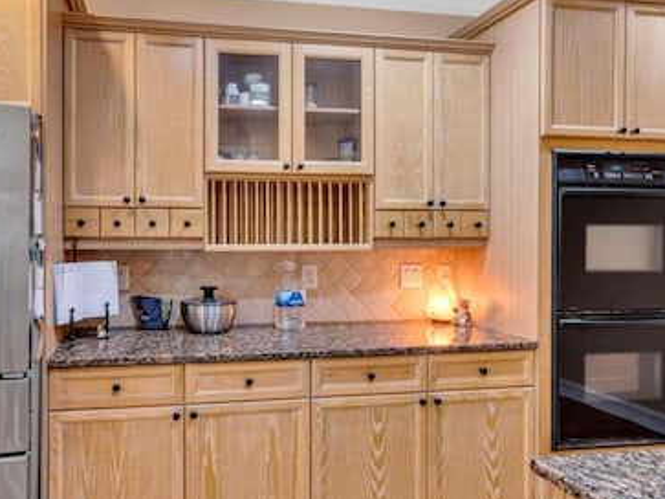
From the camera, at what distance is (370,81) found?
274cm

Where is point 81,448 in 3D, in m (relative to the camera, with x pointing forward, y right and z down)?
(1.99, -0.96, 0.76)

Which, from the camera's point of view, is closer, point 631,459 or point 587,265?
point 631,459

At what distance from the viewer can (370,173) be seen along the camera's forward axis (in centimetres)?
275

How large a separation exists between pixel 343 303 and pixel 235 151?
1.03 meters

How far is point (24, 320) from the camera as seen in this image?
1725 millimetres

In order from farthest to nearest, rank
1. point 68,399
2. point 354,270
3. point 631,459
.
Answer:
point 354,270, point 68,399, point 631,459

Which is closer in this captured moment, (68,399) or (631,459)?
(631,459)

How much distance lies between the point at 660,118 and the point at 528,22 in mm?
741

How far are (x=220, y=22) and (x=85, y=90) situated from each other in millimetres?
872

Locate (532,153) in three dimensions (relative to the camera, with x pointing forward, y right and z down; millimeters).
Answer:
(2629, 866, -432)

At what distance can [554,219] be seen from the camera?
262 cm

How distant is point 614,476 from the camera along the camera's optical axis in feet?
3.59

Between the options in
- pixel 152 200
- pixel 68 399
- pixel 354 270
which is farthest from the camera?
pixel 354 270

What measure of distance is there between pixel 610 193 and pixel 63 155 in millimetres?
2436

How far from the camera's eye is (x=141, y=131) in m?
2.38

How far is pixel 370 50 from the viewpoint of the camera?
2.74m

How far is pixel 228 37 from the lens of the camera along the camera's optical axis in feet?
8.22

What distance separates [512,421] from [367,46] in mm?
1851

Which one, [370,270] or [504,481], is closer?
[504,481]

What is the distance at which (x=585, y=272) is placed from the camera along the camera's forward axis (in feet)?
8.76

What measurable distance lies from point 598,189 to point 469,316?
84 centimetres

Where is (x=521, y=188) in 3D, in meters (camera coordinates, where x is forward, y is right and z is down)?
(2.70, 0.84, -0.28)
